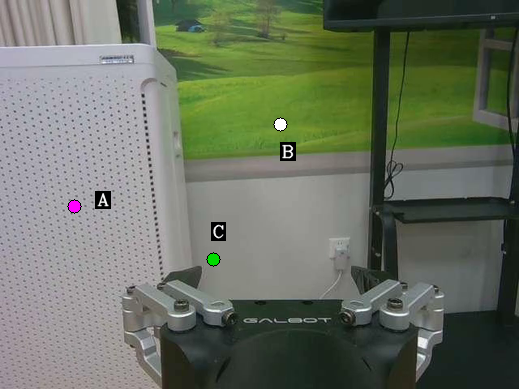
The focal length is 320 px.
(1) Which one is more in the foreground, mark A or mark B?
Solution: Mark A
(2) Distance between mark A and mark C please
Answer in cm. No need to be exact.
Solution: 64 centimeters
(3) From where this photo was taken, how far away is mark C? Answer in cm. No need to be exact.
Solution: 128 centimeters
